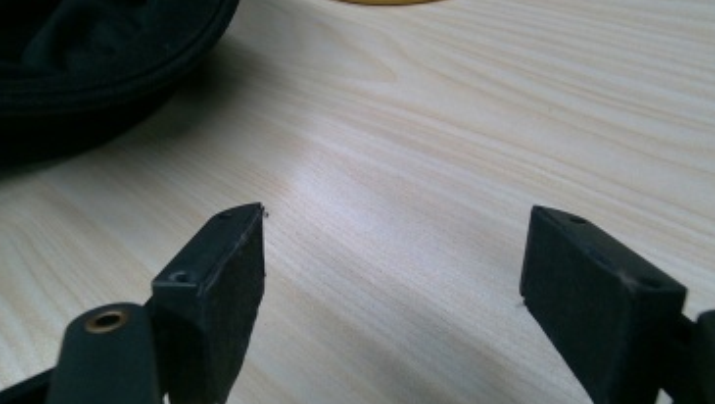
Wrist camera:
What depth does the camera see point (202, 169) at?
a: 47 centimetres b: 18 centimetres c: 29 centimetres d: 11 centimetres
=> b
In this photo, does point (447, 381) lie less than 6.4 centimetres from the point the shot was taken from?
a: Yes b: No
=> b
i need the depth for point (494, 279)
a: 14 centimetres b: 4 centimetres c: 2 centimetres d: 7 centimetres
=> a
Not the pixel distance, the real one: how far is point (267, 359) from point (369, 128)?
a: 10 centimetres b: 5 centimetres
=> a
